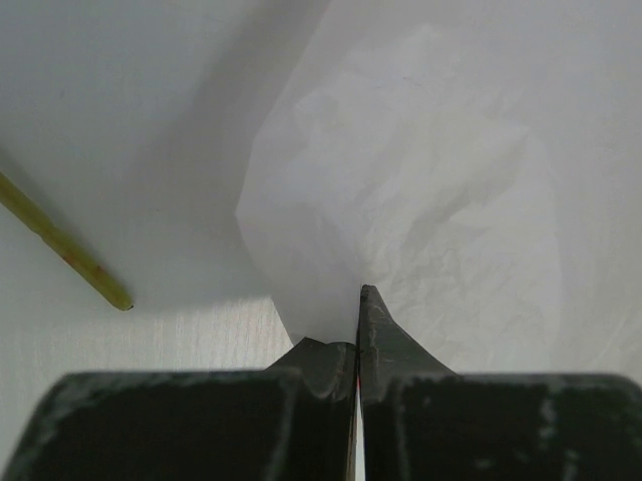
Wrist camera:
Distance from camera to the paper at x=419, y=180 minus distance to the surface at x=4, y=337: what is it (cm)? Just the number.
2.7
Along the viewing direction, how far away is the surface at x=491, y=248 (cm)? Just the number.
17.5
how much behind the surface at x=307, y=47 is the surface at x=615, y=74
Give it in cm. Just the number.
3.4
Distance between the surface at x=491, y=248 and the paper at x=419, y=180 please
Give it in cm. Just the number.
4.8
What's the 3D distance the surface at x=149, y=401 to the surface at x=264, y=238 (cm)? Just the number.
10.9
distance camera the surface at x=264, y=238
Give it in cm. Just the number.
14.2
what is distance of the surface at x=510, y=212 to the camera
Give it in cm. Just the number.
17.1
